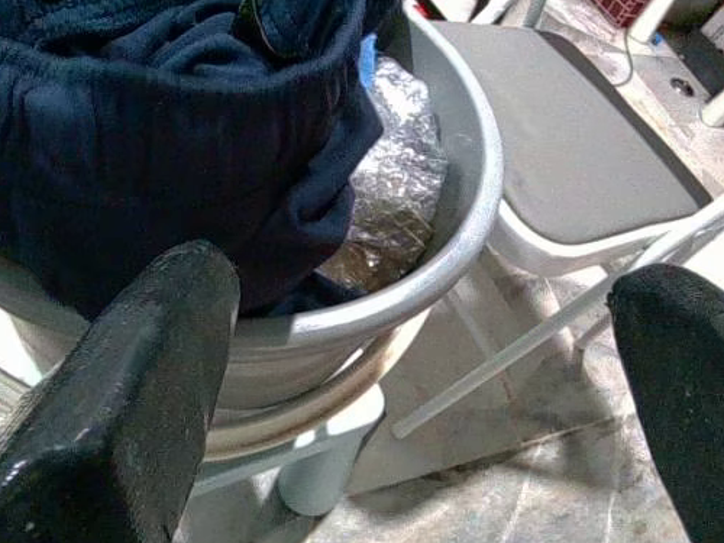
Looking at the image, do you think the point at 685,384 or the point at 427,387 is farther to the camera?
the point at 427,387

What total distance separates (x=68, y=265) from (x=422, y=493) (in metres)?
0.75

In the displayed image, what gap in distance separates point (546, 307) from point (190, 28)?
1.00m

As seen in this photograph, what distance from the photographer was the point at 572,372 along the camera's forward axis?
106.3 cm

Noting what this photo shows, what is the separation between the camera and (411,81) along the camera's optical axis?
1.277 ft

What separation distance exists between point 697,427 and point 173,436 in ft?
0.22

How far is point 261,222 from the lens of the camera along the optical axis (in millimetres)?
224

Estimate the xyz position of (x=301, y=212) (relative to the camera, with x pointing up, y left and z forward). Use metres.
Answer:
(0.023, 0.023, 0.230)

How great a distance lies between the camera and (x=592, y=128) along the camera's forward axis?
760 mm

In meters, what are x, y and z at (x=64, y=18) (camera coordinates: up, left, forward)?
(0.102, 0.119, 0.239)

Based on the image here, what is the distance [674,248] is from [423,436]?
1.494 feet

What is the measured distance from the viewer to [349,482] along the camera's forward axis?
0.84 metres

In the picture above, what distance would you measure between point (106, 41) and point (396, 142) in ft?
0.56

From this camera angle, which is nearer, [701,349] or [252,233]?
[701,349]

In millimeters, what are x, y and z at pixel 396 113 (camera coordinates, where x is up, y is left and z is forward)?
(98, -21, 367)

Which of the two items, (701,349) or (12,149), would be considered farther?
(12,149)

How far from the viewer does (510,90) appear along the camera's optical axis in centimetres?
74.0

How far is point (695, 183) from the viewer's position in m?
0.78

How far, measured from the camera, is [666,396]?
0.09m

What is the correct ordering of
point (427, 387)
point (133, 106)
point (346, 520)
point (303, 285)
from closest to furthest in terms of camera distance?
point (133, 106)
point (303, 285)
point (346, 520)
point (427, 387)

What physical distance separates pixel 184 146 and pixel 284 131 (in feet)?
0.11

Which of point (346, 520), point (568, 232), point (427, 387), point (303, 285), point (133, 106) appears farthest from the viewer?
point (427, 387)

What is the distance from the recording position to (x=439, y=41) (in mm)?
402
